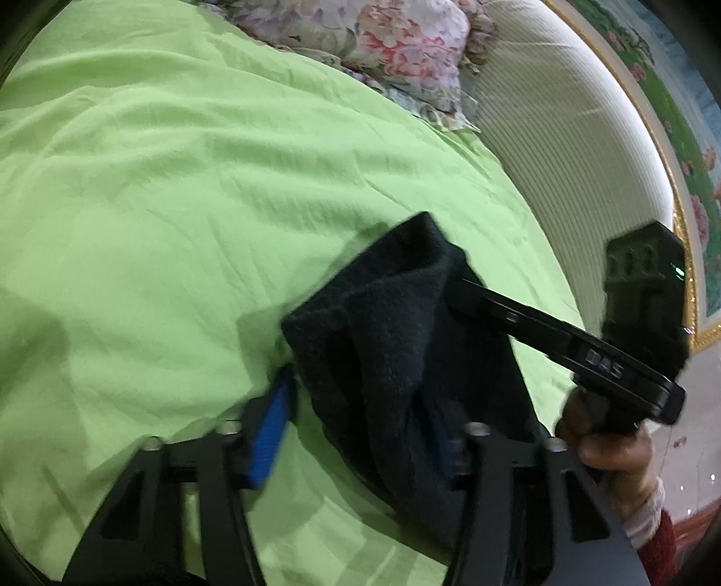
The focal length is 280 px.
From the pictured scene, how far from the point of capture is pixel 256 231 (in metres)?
0.131

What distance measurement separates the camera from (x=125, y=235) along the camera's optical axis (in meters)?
0.084

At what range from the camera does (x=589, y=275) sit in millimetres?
411

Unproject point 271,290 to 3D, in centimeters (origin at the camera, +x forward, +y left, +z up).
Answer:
(12.8, 4.1, 0.5)

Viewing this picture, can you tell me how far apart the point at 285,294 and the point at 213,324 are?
0.130 feet

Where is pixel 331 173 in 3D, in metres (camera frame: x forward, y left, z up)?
(0.180, 0.018, 0.090)

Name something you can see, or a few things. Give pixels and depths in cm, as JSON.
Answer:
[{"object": "green bed sheet", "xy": [180, 203], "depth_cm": 10.5}, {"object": "striped padded headboard", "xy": [563, 135], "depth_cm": 33.6}, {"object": "black pants", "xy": [397, 343], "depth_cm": 10.6}]

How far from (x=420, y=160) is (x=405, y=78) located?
0.594ft

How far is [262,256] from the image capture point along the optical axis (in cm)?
13.0

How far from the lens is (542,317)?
151 mm

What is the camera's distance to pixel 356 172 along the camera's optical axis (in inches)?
7.77

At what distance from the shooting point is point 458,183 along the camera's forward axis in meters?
0.318

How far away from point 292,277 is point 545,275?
1.448 ft

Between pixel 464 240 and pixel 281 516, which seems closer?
pixel 281 516

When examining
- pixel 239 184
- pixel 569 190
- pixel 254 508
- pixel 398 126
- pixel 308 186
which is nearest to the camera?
pixel 254 508

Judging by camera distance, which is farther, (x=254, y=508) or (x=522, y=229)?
(x=522, y=229)

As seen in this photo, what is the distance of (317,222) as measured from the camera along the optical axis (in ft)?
0.526

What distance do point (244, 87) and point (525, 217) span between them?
46.3 centimetres
